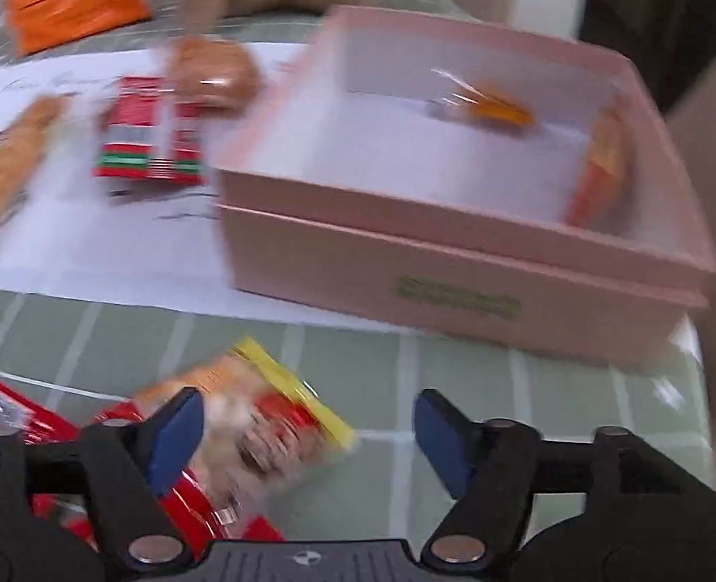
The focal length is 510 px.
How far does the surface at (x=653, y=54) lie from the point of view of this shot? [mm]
2257
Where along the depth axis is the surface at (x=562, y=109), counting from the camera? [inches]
12.2
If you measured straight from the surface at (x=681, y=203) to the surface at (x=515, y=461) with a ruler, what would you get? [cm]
16.4
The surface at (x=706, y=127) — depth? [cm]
54.1
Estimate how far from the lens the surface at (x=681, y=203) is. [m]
0.184
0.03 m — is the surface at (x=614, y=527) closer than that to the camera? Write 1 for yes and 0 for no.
0
